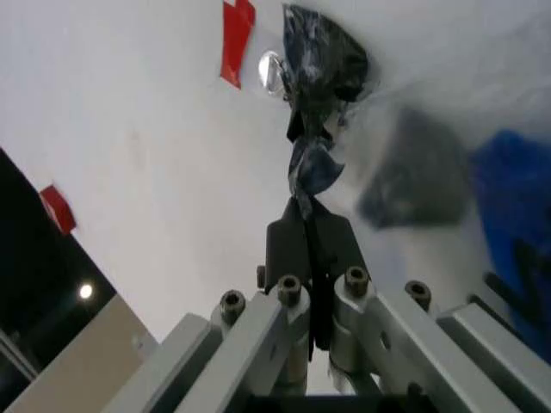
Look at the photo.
Quick one: the spot at x=50, y=146 nearer the lens than the spot at x=493, y=213? no
Can you measure the spot at x=176, y=30 to the spot at x=539, y=203? Use m. A rough figure will do. Reply in plain English. Around 0.30m.
Range to the spot at x=79, y=22? Use m. A rough figure will do. Reply in plain English. I'd estimate 0.39m.
Tell me the distance from the camera to the spot at x=188, y=122. Use m. A rough figure will do. Reply in plain English. Roughly 0.32m from the viewpoint.
I need the actual distance from the spot at x=188, y=122 to the spot at x=304, y=230, not the on-screen one. Use m. A rough figure will do. Reply in plain English. 0.24m
Based on this photo, what's the distance between the spot at x=79, y=22 and the spot at x=493, y=213? Use m. A rough figure will do. Reply in plain English. It's about 0.50m.
How far away from the viewer does the spot at x=304, y=230 sit? Use m. A rough figure will do. Reply in plain English. Depth: 0.13m.
Work out how far the spot at x=176, y=30 is from the camera's viewpoint. Use m. A rough figure will do. Reply in plain English. Looks like 0.28m.
